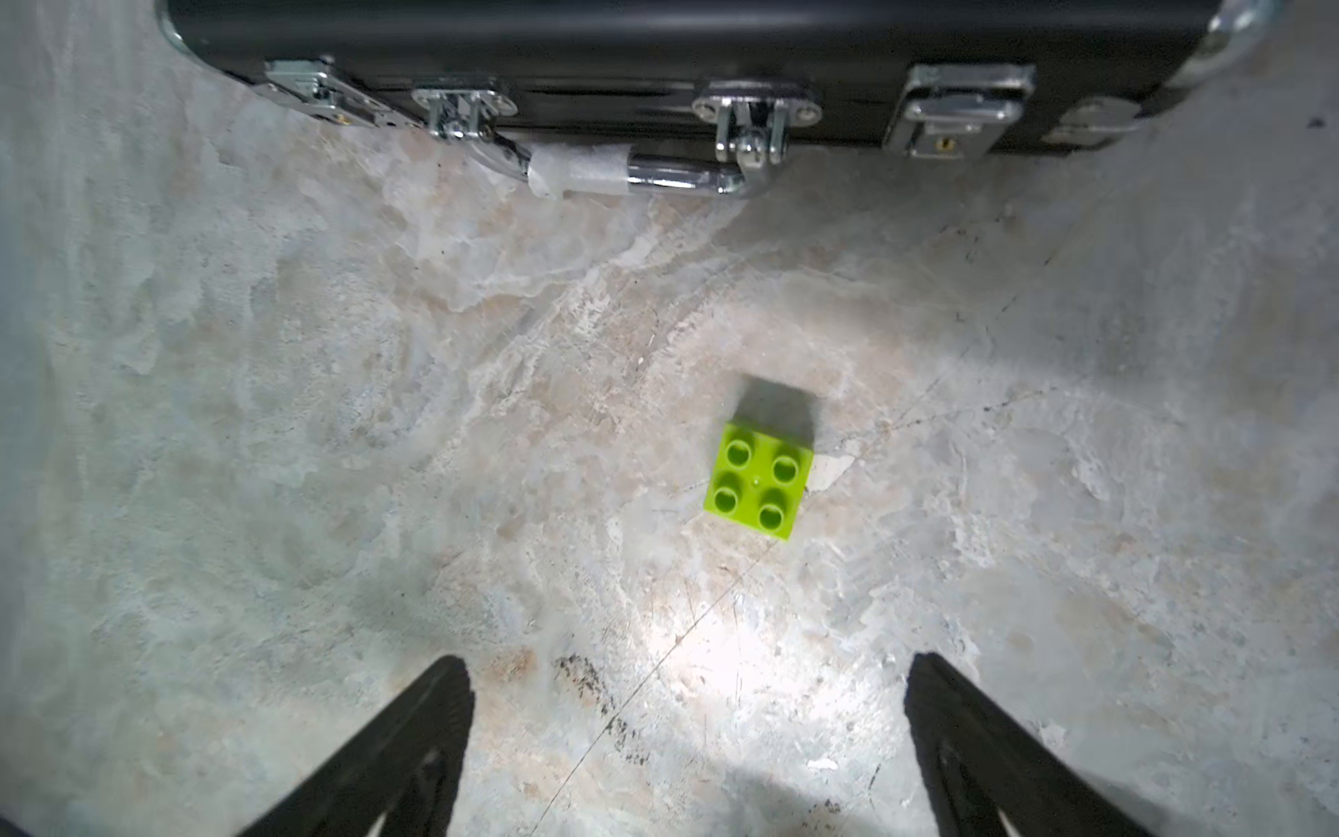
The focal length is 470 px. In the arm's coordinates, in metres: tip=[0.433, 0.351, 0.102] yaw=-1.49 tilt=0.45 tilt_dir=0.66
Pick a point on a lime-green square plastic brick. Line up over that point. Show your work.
Lime-green square plastic brick: at (760, 472)
Spot straight below the gripper: (744, 529)
Offset right in the image ≈ 0.007 m
Offset up in the image ≈ 0.026 m
Image right, in the arm's axes = (cos(yaw), sin(yaw)) = (cos(-1.49), sin(-1.49)) = (0.081, -0.997)
Image up, in the arm's axes = (-sin(yaw), cos(yaw)) = (0.997, 0.081)
Move = offset right × image right + offset up × image up = 0.007 × (0.081, -0.997) + 0.026 × (0.997, 0.081) = (0.026, -0.005) m
Goal = tip + move = (0.433, 0.351) + (0.026, -0.005) = (0.459, 0.346) m
Length of the move = √(0.026² + (-0.005)²) = 0.026 m
Lined up already (within 0.02 m)? 0.026 ≥ 0.02, so no
